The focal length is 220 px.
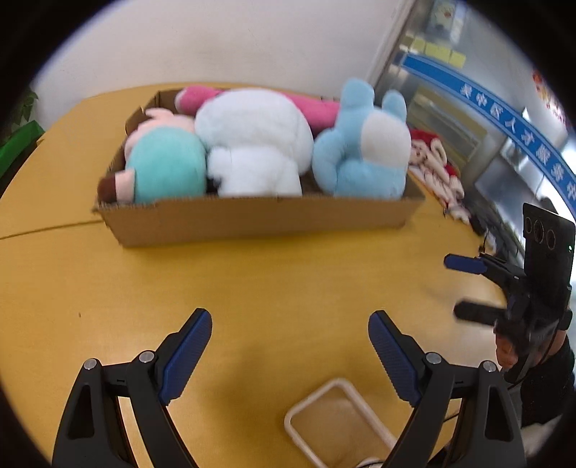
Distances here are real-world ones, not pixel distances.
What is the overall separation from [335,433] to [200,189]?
27.9 cm

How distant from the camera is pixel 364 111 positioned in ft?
0.720

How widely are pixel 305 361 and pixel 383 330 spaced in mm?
131

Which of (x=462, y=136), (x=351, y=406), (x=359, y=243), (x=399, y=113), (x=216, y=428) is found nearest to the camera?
(x=216, y=428)

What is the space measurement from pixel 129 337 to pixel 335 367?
0.688 feet

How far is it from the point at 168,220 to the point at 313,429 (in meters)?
0.245

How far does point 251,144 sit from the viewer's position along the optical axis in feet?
0.638

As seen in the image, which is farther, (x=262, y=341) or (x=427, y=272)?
(x=427, y=272)

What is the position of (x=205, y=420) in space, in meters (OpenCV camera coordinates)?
(-0.072, 0.152, 0.141)

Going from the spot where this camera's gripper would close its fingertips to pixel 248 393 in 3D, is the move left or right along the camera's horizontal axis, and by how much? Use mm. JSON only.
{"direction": "left", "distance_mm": 36}

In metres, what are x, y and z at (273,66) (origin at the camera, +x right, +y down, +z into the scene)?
(-0.059, -0.716, 0.659)

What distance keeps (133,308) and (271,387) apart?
15.7cm

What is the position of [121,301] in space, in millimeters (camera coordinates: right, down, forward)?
(-172, 56, 177)

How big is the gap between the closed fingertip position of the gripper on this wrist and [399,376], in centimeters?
7.6

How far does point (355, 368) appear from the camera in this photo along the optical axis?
0.209 m

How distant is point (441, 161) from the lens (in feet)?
1.803

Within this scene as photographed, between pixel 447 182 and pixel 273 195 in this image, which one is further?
pixel 447 182

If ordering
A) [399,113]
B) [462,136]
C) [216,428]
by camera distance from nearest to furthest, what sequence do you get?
[216,428]
[399,113]
[462,136]

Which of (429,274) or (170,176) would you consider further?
(429,274)

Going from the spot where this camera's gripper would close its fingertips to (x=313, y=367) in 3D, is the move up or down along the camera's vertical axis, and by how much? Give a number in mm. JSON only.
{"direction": "down", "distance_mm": 85}

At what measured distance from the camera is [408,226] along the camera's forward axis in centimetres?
39.5

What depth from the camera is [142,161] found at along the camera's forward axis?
0.520 ft

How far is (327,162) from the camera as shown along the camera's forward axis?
0.252 meters

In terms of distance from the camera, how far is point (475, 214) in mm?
514

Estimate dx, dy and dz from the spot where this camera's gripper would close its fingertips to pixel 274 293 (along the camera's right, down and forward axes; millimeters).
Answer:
(-15, 15, 108)

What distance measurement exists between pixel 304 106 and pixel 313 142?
105mm

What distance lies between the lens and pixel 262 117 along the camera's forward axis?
192 mm
